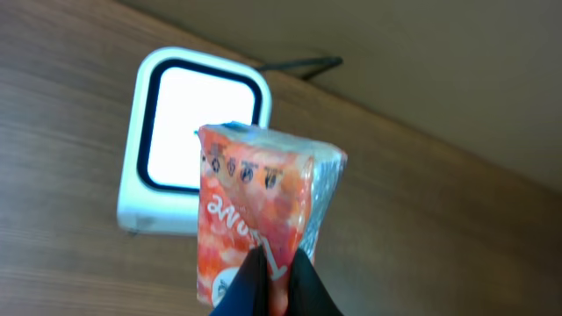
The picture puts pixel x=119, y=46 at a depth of 10.1 inches.
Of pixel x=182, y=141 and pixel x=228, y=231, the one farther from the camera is pixel x=182, y=141.
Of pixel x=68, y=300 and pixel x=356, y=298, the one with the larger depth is pixel x=356, y=298.
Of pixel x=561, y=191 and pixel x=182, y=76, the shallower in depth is pixel x=182, y=76.
